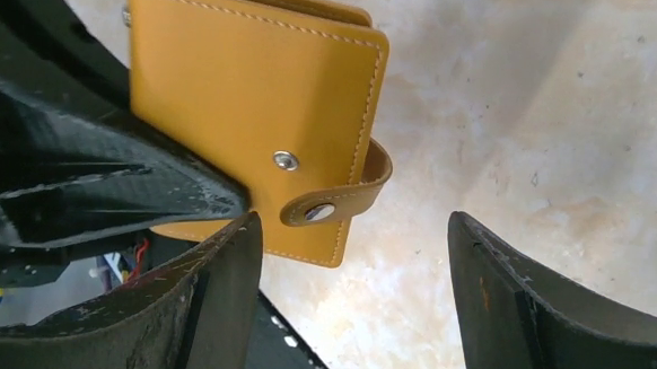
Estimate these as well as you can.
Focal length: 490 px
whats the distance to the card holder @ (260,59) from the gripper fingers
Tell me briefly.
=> Straight-line range from the fingertips to the card holder @ (260,59): 5.5 centimeters.
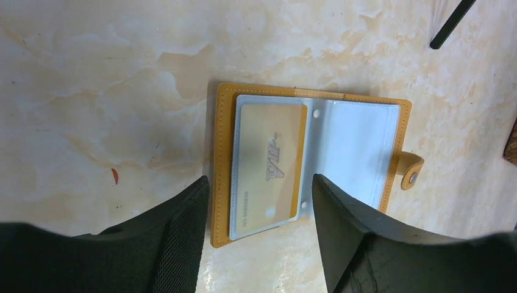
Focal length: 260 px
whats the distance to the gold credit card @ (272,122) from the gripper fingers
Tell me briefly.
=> Straight-line range from the fingertips to the gold credit card @ (272,122): 4.3 centimeters.
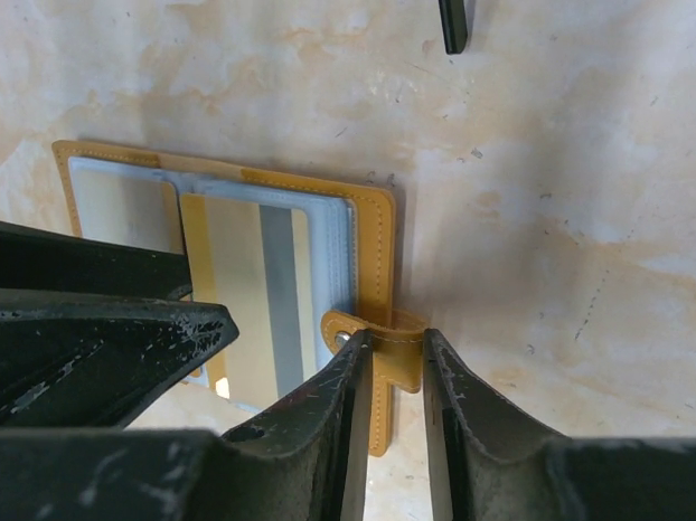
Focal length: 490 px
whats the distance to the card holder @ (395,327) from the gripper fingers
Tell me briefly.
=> Straight-line range from the fingertips to the card holder @ (395,327): 1.2 centimeters.
